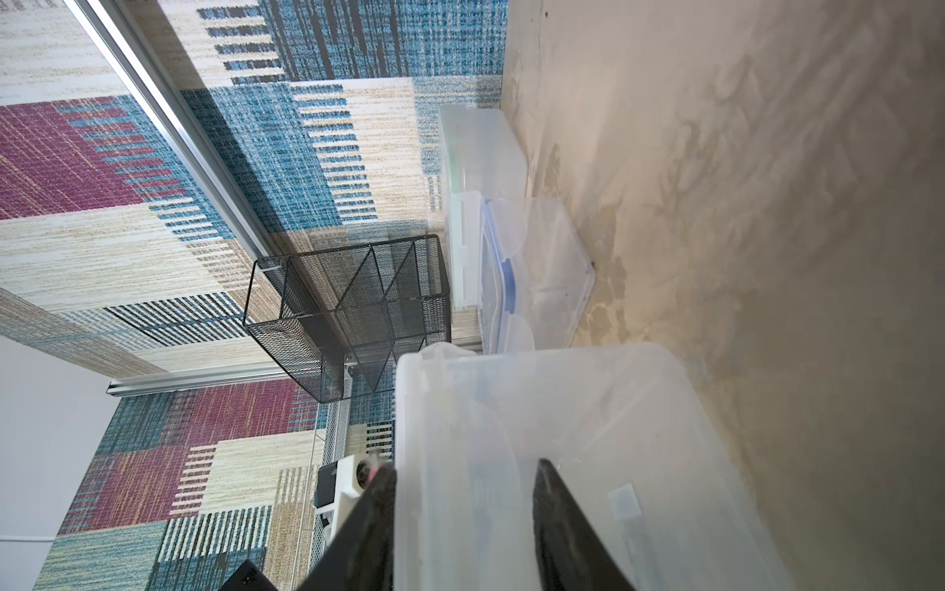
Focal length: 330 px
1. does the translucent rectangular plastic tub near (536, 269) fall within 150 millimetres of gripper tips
Yes.
